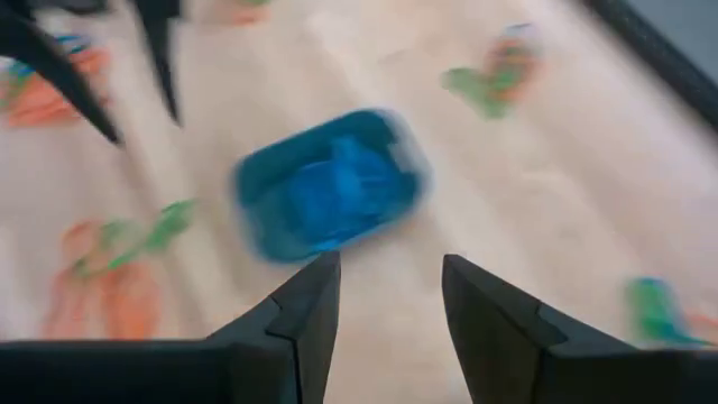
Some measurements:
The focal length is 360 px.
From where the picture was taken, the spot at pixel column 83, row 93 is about 9.2 inches away.
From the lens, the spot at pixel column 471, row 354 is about 3.3 inches away.
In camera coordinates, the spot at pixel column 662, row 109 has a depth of 15.2 inches.
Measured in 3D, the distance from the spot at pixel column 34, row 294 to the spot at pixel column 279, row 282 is 9.1 inches.
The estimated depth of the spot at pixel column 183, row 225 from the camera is 14.0 inches.
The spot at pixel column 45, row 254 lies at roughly 13.7 inches from the camera.
